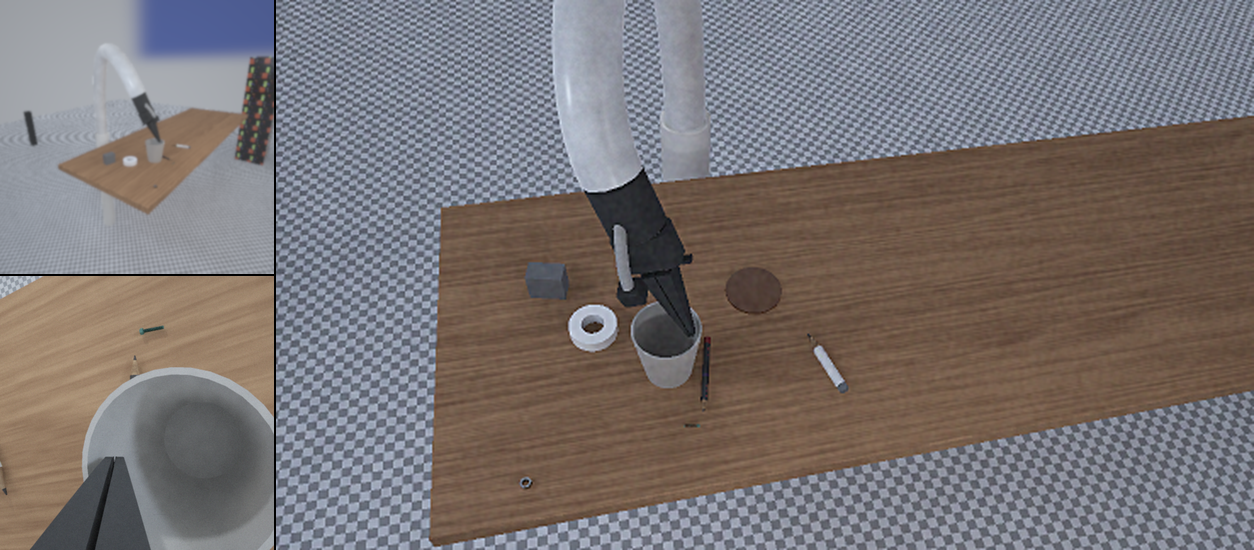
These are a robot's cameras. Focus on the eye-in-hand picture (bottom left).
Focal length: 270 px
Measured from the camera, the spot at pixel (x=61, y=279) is 24.2 cm away.
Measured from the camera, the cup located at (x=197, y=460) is 20.4 cm away.
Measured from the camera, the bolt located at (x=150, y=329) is 21.2 cm away.
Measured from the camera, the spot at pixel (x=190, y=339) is 20.4 cm away.
